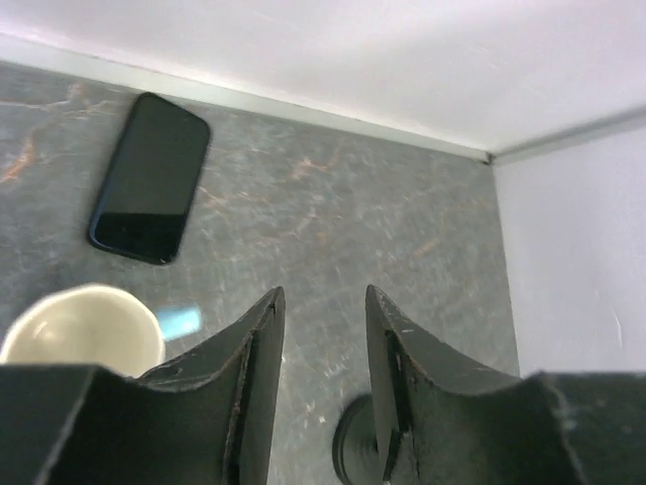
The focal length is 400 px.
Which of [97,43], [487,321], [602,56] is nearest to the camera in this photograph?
[97,43]

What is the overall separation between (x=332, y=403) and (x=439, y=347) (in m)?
0.417

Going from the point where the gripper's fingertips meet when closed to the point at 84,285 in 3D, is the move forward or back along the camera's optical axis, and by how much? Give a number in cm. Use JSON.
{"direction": "forward", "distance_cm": 16.9}

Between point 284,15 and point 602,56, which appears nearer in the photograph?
point 284,15

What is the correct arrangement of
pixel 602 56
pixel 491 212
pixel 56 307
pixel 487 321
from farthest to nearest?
1. pixel 491 212
2. pixel 487 321
3. pixel 602 56
4. pixel 56 307

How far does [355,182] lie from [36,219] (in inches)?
14.11

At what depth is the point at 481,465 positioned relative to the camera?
0.138 feet

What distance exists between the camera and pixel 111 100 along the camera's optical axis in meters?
0.348

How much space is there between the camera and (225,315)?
0.395m

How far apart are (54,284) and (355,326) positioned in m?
0.329

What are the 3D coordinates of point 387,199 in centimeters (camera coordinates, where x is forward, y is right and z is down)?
(57.6, 8.4, -6.4)

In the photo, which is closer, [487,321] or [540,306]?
[487,321]

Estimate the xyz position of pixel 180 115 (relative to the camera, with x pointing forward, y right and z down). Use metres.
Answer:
(0.375, -0.142, -0.122)

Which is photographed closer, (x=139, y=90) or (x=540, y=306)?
(x=139, y=90)

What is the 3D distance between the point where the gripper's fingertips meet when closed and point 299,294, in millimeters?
311

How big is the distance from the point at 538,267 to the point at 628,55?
41.5 cm

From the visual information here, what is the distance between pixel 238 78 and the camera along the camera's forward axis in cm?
42.9

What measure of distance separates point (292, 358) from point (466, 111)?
443mm

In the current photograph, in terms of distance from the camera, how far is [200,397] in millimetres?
50

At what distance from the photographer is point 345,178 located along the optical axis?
1.730ft

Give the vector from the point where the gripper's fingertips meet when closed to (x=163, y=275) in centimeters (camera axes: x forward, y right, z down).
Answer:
(21.1, -15.0, 1.0)

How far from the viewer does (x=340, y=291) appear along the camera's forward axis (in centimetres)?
49.7

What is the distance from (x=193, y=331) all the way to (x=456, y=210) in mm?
498

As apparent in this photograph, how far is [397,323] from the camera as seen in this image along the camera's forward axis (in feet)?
0.337

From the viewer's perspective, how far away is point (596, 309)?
711mm

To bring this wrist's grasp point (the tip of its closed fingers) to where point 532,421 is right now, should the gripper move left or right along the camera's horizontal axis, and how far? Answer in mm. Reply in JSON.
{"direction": "right", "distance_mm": 18}

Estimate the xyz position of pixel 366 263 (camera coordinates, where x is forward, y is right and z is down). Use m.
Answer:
(0.533, 0.051, 0.026)
